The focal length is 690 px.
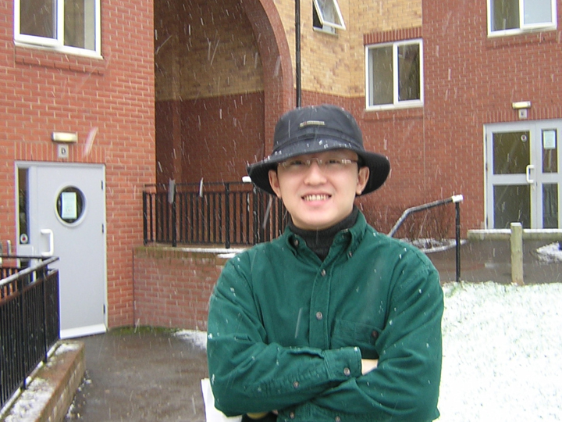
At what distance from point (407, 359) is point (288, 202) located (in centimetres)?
60

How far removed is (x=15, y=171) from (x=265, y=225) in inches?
131

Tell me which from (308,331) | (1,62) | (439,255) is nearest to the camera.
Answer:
(308,331)

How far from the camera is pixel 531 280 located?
9.16 metres

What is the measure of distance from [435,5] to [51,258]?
1131cm

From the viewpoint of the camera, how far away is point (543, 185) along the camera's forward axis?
46.0 feet

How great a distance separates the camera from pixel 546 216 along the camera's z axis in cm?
1400

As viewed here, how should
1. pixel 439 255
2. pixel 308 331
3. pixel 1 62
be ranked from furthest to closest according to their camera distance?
1. pixel 439 255
2. pixel 1 62
3. pixel 308 331

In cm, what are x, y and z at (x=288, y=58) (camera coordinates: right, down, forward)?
(15, -316, 1437)

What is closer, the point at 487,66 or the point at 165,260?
the point at 165,260

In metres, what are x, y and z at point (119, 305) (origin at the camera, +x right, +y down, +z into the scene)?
(-2.36, 1.37, 10.11)

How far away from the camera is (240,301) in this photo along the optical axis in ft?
7.11

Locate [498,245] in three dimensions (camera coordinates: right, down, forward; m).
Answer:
(4.22, 0.67, 13.43)

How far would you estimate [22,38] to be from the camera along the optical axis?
9.12 m

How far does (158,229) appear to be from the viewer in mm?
10408

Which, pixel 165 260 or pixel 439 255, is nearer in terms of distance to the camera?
pixel 165 260

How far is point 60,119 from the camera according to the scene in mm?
9473

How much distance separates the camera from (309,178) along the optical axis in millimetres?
2122

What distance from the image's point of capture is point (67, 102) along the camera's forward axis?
9558 mm

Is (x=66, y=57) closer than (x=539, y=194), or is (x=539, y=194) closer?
(x=66, y=57)

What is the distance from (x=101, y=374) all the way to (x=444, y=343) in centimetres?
361

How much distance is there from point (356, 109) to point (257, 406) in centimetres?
1479

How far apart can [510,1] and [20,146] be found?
10461 millimetres
